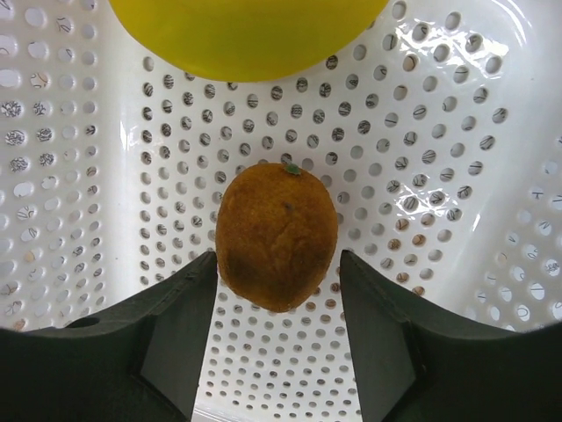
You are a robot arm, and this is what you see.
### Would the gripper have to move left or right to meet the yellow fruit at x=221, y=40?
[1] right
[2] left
2

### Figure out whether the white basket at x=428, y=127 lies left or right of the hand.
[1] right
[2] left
1

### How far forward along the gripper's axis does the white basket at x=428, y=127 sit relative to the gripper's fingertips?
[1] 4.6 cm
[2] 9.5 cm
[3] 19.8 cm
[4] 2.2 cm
1

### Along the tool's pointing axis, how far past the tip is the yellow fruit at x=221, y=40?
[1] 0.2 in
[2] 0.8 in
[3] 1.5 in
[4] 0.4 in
3

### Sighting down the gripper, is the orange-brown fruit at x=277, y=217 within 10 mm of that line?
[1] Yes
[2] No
2

